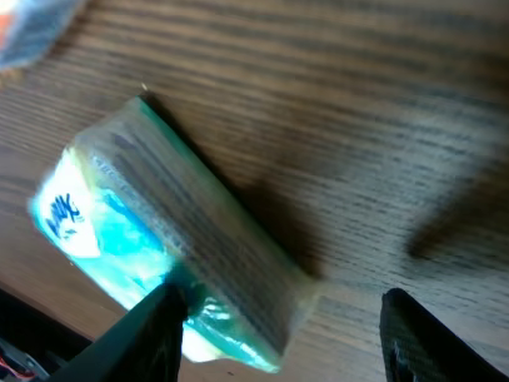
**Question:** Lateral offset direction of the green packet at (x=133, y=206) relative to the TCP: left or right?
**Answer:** left

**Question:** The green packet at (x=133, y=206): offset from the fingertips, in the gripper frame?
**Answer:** left 3.5 cm, then up 2.4 cm, then forward 0.6 cm

